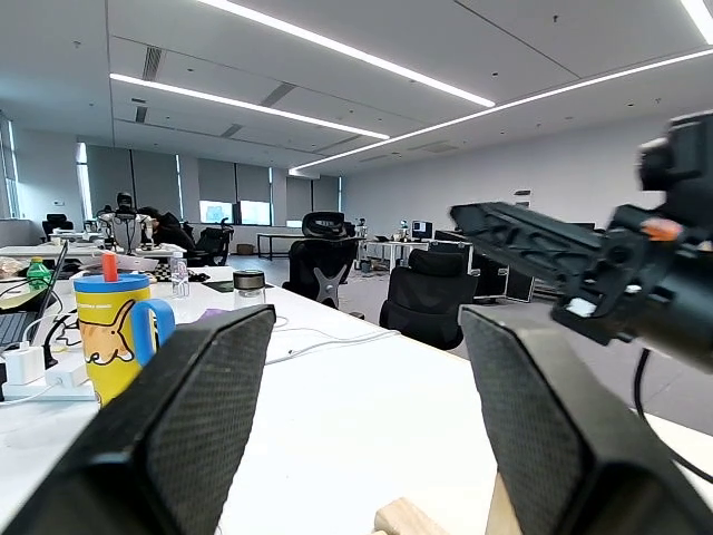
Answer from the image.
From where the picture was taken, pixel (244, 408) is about 0.08 m away.
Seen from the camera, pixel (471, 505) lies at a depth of 0.36 m.
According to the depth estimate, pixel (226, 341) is 0.07 m from the camera.
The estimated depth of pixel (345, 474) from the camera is 0.40 m.
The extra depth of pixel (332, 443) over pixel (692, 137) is 0.30 m.
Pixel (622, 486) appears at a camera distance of 0.05 m.
